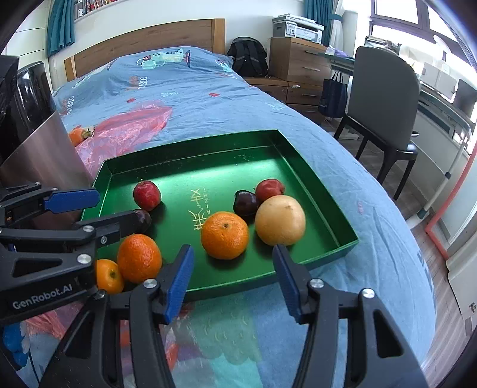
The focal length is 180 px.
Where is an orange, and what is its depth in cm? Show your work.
Pixel: (224, 233)
Endpoints: (224, 211), (224, 259)
Size in pixels = 259 - 211 = 48 px
Real size ≈ 4.3 cm
Depth = focal length * real size / size in pixels = 180 * 4.3 / 48 = 16.1 cm
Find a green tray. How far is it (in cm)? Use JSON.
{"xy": [197, 175], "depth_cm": 25.5}
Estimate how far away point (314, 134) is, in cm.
34.6
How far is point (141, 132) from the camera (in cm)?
32.2
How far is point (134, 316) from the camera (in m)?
0.053
